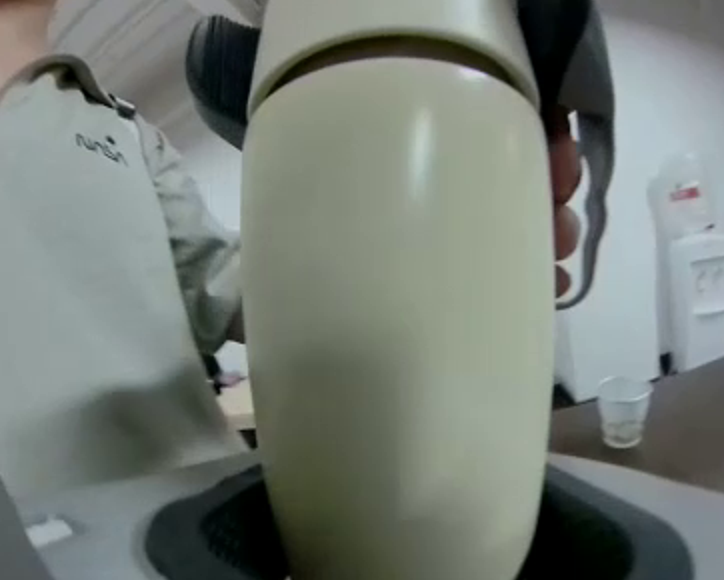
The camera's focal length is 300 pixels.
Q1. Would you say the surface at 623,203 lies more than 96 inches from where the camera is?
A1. no

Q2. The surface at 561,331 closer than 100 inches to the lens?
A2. yes

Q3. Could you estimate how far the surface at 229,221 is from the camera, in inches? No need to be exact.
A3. roughly 77 inches

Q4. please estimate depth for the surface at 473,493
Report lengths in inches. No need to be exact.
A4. roughly 2 inches

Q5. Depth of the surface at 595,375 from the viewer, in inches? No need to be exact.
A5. roughly 50 inches

